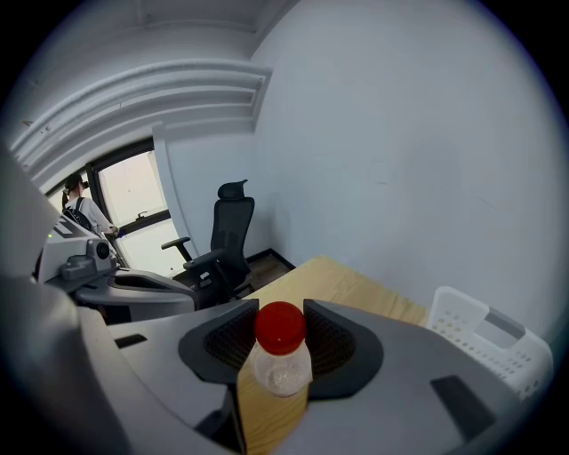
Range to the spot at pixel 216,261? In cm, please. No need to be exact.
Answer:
Estimated at 73 cm.
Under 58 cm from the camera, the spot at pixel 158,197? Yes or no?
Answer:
No.
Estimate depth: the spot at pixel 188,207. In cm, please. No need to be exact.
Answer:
Roughly 121 cm.
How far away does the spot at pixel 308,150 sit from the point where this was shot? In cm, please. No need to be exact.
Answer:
I'd estimate 80 cm.
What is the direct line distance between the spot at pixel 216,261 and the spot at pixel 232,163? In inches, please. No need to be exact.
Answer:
About 43 in apart.
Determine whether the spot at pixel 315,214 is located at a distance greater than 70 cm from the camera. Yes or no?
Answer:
Yes.
